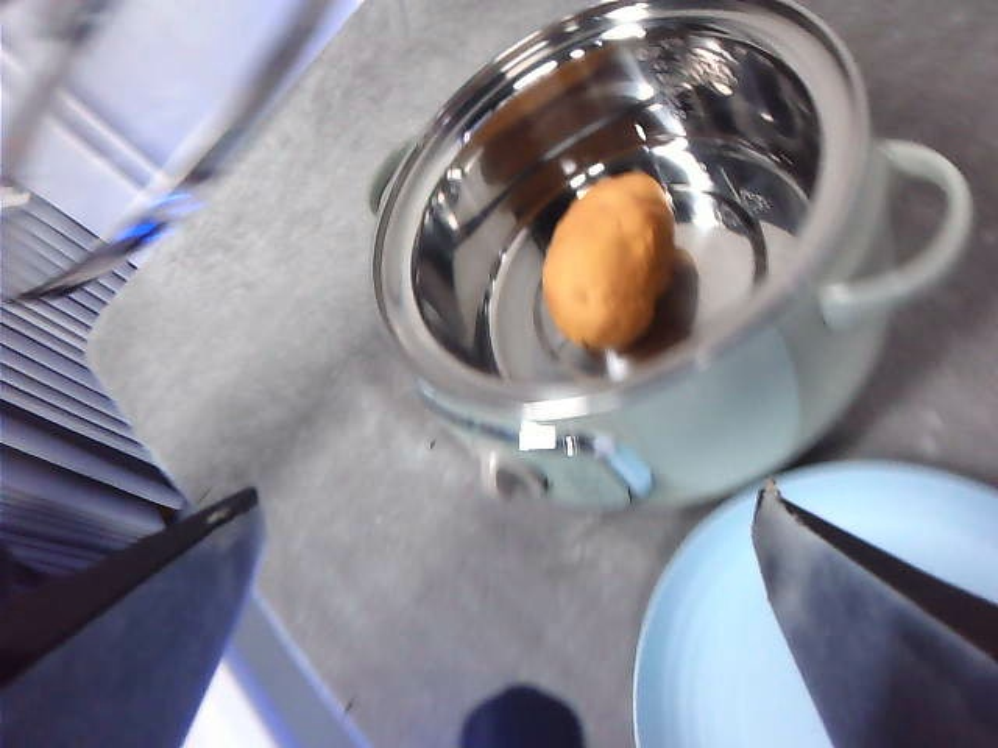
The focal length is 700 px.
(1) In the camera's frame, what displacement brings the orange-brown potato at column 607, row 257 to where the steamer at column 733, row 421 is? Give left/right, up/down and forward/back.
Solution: 45 millimeters right / 77 millimeters down / 52 millimeters back
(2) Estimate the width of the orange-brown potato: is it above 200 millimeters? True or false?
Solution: false
